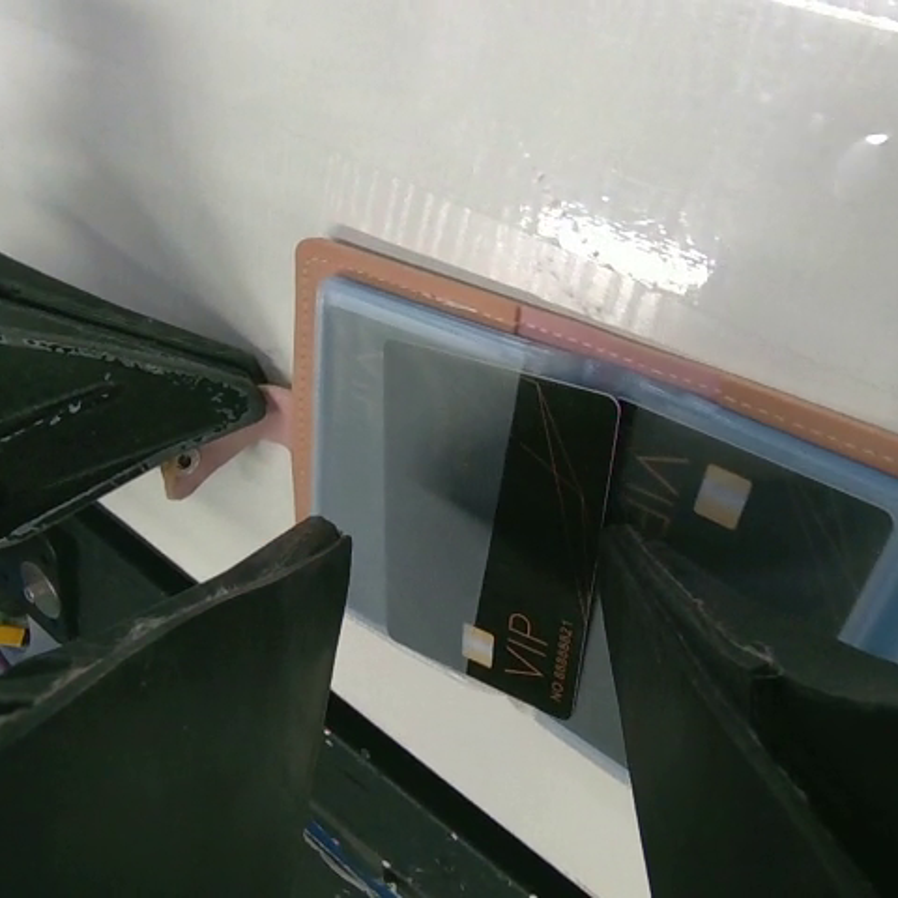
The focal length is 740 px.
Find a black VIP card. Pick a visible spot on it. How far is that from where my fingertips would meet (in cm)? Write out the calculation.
Where the fingertips would meet: pixel (473, 535), depth ~ 14.9 cm
Black VIP card: pixel (796, 543), depth ~ 13.1 cm
Ahead = object depth - fingertip depth = 13.1 - 14.9 = -1.8 cm
Right of the fingertips ~ 5.8 cm
Down from the fingertips ~ -0.1 cm
Total distance = sqrt(ahead**2 + right**2 + down**2) = sqrt((-1.8)**2 + 5.8**2 + (-0.1)**2) = 6.1 cm
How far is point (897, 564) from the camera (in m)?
0.12
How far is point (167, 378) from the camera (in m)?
0.18
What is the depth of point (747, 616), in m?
0.09
